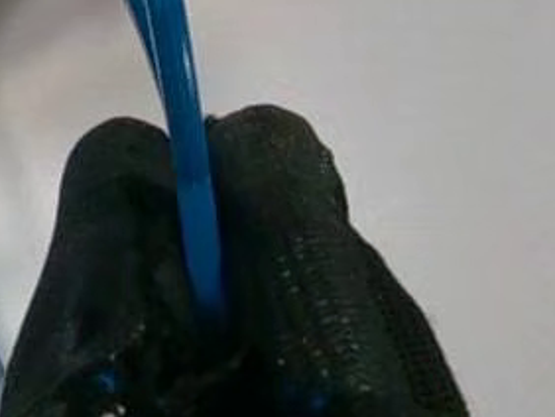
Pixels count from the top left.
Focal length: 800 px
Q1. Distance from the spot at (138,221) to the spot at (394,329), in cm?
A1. 2.3 centimeters.

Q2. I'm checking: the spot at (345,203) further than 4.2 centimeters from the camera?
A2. Yes.

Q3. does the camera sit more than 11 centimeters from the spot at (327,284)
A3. No.

